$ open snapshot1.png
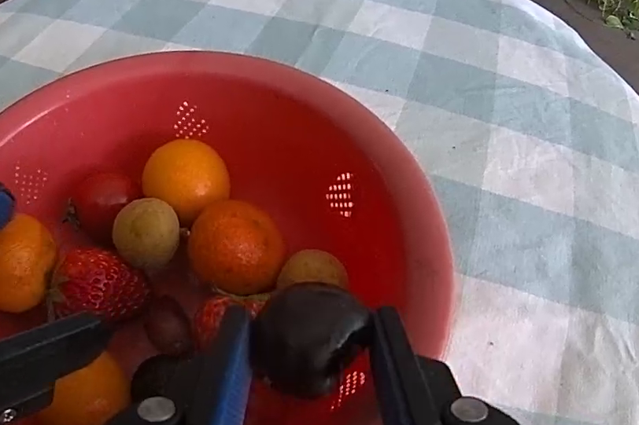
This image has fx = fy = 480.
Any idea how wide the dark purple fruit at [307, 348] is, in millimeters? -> 25
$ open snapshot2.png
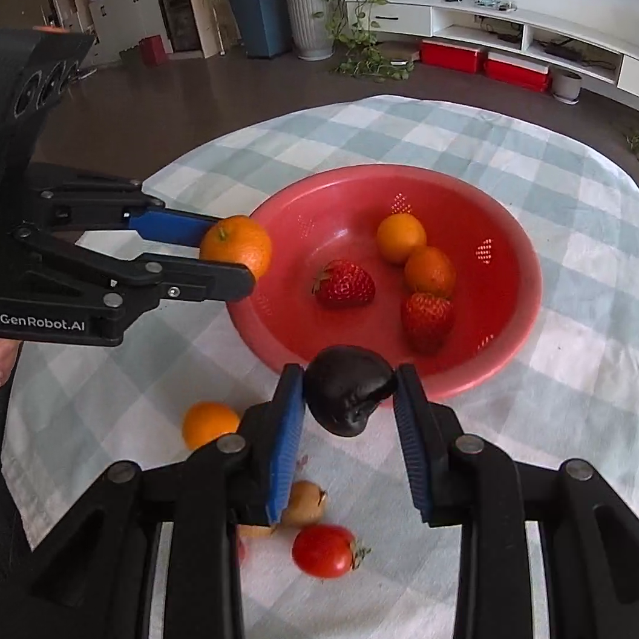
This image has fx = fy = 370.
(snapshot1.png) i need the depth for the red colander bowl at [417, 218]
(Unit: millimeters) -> 155
